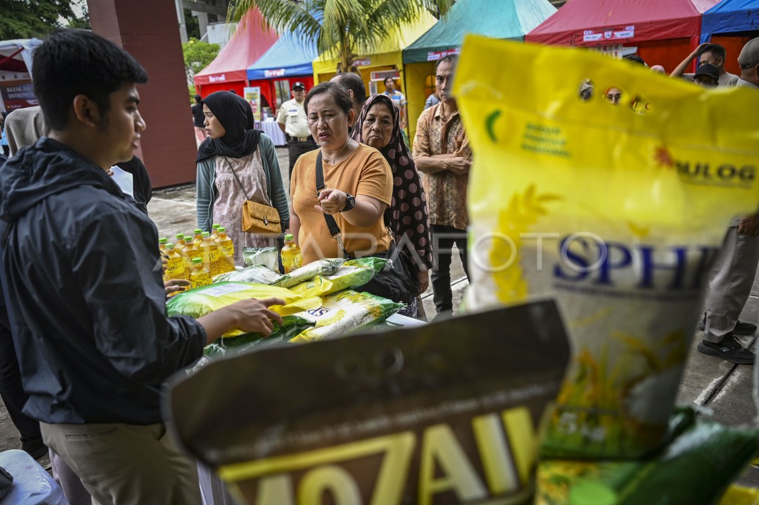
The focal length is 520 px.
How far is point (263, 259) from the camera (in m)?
2.480
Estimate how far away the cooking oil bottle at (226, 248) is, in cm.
258.0
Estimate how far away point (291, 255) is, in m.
2.438
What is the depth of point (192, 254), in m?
2.387
